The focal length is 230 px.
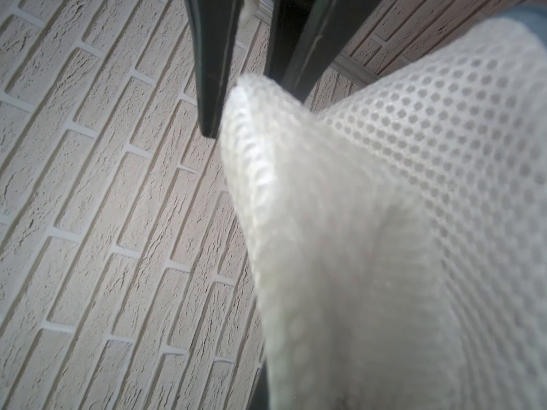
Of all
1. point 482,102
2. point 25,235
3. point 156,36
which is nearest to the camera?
point 482,102

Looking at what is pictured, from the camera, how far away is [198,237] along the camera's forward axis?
498 mm

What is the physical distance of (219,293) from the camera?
506mm

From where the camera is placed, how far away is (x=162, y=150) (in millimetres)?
481

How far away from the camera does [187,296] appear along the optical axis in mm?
489

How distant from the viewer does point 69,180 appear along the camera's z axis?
43.1 centimetres

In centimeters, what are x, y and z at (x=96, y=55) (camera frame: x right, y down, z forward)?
(-32.8, -26.0, 46.3)

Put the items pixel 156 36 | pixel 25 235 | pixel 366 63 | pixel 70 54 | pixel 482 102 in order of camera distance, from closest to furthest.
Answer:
pixel 482 102, pixel 25 235, pixel 70 54, pixel 156 36, pixel 366 63

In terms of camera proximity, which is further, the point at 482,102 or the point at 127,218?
the point at 127,218

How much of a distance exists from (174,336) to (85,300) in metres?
0.171

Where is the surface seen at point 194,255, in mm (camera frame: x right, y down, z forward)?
(-164, 101, 495)

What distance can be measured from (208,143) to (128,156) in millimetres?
149

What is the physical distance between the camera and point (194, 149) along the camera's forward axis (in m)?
0.500

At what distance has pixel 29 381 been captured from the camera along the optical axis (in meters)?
0.416

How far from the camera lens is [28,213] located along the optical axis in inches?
16.18

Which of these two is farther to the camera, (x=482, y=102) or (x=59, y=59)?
(x=59, y=59)

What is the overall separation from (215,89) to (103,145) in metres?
0.476

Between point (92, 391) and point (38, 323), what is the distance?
0.149 meters

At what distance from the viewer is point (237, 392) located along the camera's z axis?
502 mm

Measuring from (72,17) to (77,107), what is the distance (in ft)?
0.516

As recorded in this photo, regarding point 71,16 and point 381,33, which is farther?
point 381,33

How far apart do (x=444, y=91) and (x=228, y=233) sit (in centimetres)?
48.5

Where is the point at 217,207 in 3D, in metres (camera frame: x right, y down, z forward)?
(-0.118, 0.007, 0.505)
